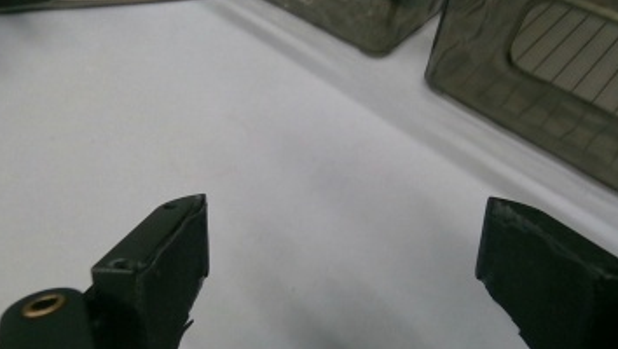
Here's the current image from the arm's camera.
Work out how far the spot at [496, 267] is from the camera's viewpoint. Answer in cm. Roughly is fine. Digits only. 9
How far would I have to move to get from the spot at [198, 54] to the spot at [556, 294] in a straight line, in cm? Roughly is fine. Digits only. 21
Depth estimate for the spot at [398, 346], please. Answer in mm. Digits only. 126
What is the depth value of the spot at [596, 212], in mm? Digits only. 152
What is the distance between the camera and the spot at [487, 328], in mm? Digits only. 127
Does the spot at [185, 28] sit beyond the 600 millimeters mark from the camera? no
